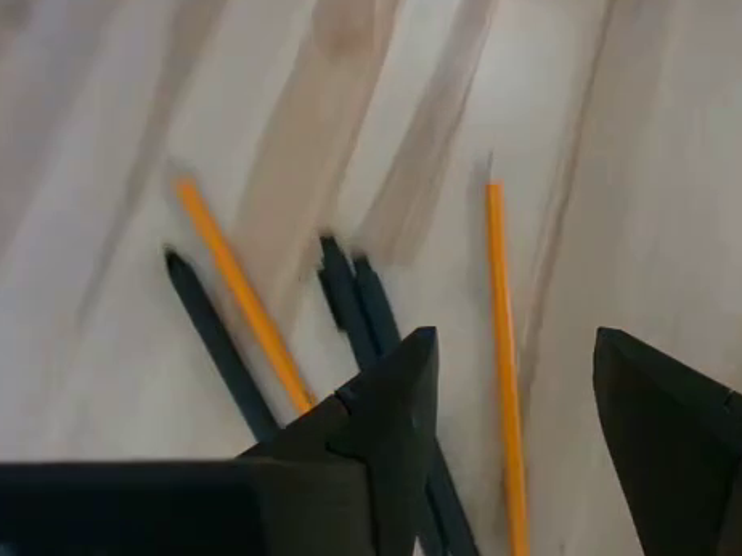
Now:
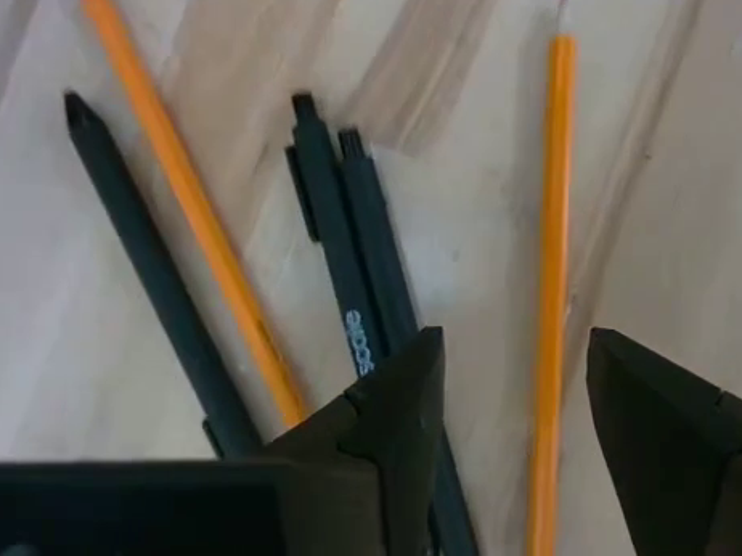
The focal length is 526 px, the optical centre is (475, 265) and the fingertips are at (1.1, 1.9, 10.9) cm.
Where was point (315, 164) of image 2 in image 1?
[338, 280]
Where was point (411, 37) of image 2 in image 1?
[395, 193]
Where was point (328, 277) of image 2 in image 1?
[351, 356]
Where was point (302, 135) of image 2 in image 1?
[328, 263]
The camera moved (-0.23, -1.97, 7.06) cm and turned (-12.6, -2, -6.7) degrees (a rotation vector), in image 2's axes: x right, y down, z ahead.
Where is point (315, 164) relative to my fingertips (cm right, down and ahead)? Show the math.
Same point in image 1: (338, 280)
Lens distortion: small
Corrected for the turn = (338, 280) rotated by (12.6, 2, 6.7) degrees = (361, 148)
Shift in x = 361 - 315 = 46 px
Pixels from centre = 361 - 475 = -114 px
Depth = (focal length · move right - pixels from centre · move ahead) / shift = (526 · (-0.23) - (-114) · 7.06) / 46 = (-120.98 - (-804.84)) / 46 = 683.86 / 46 = 14.9 cm
Right of the camera = (x - centre x) · depth / focal length = (315 - 475) · 14.9 / 526 = -4.5 cm
Down from the camera = (y - centre y) · depth / focal length = (164 - 265) · 14.9 / 526 = -2.9 cm
From the fingertips = (right, down, depth) - fingertips = (-4.5, -2.9, 14.9) - (1.1, 1.9, 10.9) = (-5.6, -4.8, 4.0) cm
Between the fingers? no
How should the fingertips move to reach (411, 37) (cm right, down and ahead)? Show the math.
Same point in image 1: (395, 193)
Lens distortion: small
Corrected for the turn = (395, 193) rotated by (12.6, 2, 6.7) degrees = (426, 62)
Shift in y = 62 - 37 = 25 px
Pixels from centre = 62 - 265 = -203 px
Depth = (focal length · move down - pixels from centre · move ahead) / shift = (526 · (-1.97) - (-203) · 7.06) / 25 = (-1036.22 - (-1433.18)) / 25 = 396.96 / 25 = 15.9 cm
Right of the camera = (x - centre x) · depth / focal length = (411 - 475) · 15.9 / 526 = -1.9 cm
Down from the camera = (y - centre y) · depth / focal length = (37 - 265) · 15.9 / 526 = -6.9 cm
From the fingertips = (right, down, depth) - fingertips = (-1.9, -6.9, 15.9) - (1.1, 1.9, 10.9) = (-3.0, -8.8, 5.0) cm
Between the fingers? no
